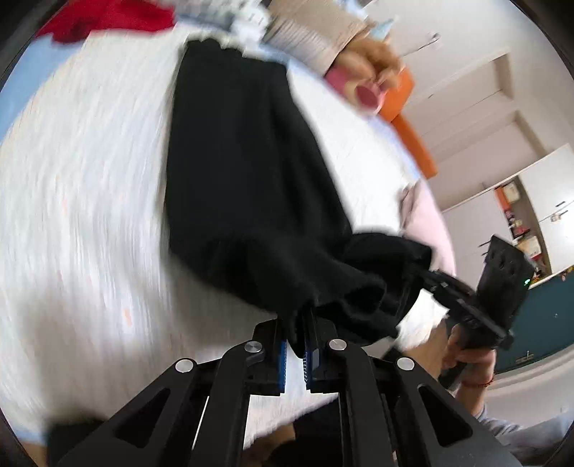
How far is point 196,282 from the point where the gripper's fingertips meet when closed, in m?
0.104

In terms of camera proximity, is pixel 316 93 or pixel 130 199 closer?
pixel 130 199

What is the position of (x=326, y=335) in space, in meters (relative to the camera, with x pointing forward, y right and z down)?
(0.084, 0.015, 0.036)

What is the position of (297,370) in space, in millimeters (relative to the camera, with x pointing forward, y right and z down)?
(220, 8, 138)

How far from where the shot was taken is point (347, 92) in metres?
0.768

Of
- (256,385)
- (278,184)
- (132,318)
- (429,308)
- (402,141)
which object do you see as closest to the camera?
(256,385)

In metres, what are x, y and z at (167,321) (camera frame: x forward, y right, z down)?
(0.162, -0.104, 0.064)

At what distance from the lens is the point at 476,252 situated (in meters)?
1.417

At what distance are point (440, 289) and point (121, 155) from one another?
0.368 m

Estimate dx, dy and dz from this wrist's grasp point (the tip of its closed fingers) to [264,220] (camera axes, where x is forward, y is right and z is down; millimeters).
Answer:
(92, -25, -61)

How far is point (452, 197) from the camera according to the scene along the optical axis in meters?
1.929

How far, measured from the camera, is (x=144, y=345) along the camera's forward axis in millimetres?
143

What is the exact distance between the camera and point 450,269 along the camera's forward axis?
54.9 centimetres

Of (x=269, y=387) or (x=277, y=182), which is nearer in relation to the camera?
(x=269, y=387)

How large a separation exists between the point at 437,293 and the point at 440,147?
2492 millimetres

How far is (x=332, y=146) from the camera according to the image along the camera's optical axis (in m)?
0.456

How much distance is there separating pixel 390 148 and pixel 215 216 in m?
0.896

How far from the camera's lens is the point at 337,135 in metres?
0.507

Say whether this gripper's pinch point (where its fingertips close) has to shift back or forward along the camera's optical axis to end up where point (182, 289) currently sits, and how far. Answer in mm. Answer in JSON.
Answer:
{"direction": "forward", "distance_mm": 50}

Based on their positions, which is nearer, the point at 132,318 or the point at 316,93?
the point at 132,318

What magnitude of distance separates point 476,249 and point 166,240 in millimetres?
2132

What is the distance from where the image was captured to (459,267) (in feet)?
5.075

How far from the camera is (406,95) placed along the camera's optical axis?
0.996 metres

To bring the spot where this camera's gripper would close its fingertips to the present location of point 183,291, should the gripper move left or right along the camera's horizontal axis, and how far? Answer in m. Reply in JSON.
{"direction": "left", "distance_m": 0.094}

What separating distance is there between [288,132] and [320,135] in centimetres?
20.1

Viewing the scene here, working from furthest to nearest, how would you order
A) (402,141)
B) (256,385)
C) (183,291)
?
(402,141) > (183,291) > (256,385)

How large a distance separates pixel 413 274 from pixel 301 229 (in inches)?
5.21
